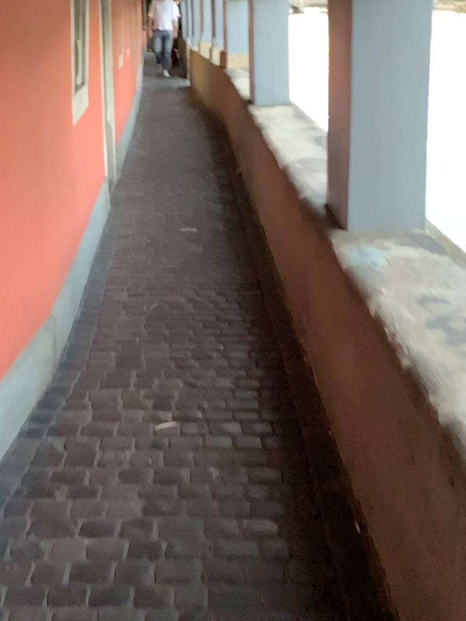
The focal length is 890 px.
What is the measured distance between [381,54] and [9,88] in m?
1.26

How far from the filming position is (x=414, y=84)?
9.64ft

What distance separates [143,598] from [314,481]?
708 millimetres

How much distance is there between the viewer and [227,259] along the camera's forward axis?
4.71m

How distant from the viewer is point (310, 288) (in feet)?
9.76

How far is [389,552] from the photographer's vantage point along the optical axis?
6.99 feet

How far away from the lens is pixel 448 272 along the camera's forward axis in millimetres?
2585

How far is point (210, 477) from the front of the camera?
8.88 feet

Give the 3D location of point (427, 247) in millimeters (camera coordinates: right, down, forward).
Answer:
(617, -203, 2846)

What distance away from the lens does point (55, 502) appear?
2.56 metres

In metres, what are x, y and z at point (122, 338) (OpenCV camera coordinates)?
(-0.46, 0.12, 3.71)

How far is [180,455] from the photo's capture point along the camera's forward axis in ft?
9.25

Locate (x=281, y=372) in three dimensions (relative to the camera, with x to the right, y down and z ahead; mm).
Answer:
(182, 232, 3426)

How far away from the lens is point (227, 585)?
2239 mm
